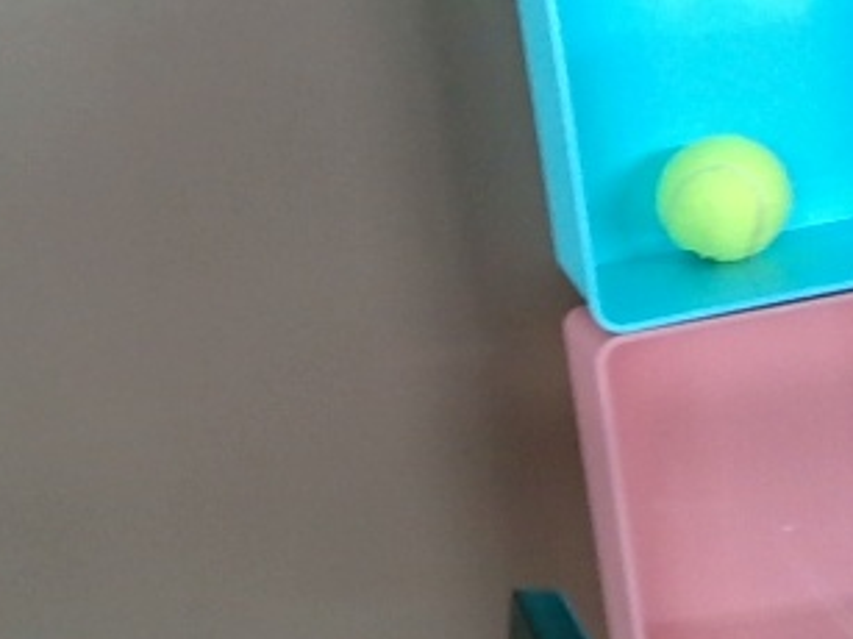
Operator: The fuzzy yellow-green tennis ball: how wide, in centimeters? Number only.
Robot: 6.6
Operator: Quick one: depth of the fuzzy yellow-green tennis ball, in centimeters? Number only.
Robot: 54.4
